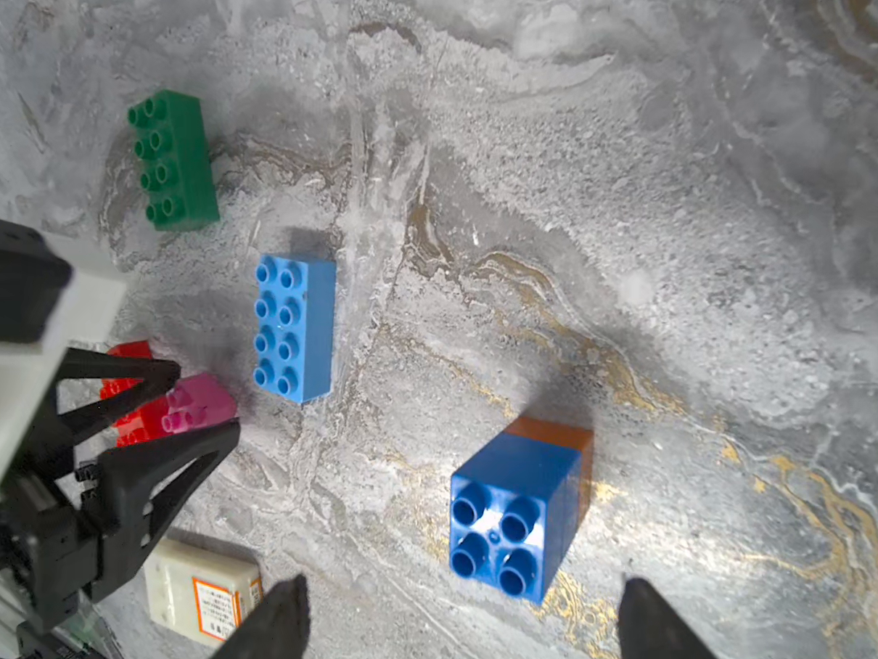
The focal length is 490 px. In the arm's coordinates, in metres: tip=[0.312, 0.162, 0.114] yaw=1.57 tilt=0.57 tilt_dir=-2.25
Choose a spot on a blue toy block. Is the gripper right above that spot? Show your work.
Blue toy block: pixel (517, 488)
Where the gripper would land: (551, 497)
Gap right in the picture ≈ -0.009 m
Gap up in the picture ≈ 0.002 m
Picture right, in the arm's axes = (cos(yaw), sin(yaw)) = (cos(1.57), sin(1.57)) = (0.001, 1.000)
Picture up, in the arm's axes = (-sin(yaw), cos(yaw)) = (-1.000, 0.001)
Move = gap right × picture right + gap up × picture up = -0.009 × (0.001, 1.000) + 0.002 × (-1.000, 0.001) = (-0.002, -0.009) m
Target = tip + move = (0.312, 0.162) + (-0.002, -0.009) = (0.310, 0.153) m
Distance to move = √((-0.002)² + (-0.009)²) = 0.009 m
Lined up (within 0.02 m)? 0.009 < 0.02, so yes
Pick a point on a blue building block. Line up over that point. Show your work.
Blue building block: pixel (294, 307)
Where the gripper would land: (551, 497)
Gap right in the picture ≈ -0.133 m
Gap up in the picture ≈ 0.046 m
Picture right, in the arm's axes = (cos(yaw), sin(yaw)) = (cos(1.57), sin(1.57)) = (0.001, 1.000)
Picture up, in the arm's axes = (-sin(yaw), cos(yaw)) = (-1.000, 0.001)
Move = gap right × picture right + gap up × picture up = -0.133 × (0.001, 1.000) + 0.046 × (-1.000, 0.001) = (-0.046, -0.133) m
Target = tip + move = (0.312, 0.162) + (-0.046, -0.133) = (0.266, 0.029) m
Distance to move = √((-0.046)² + (-0.133)²) = 0.141 m
Lined up already (within 0.02 m)? 0.141 ≥ 0.02, so no
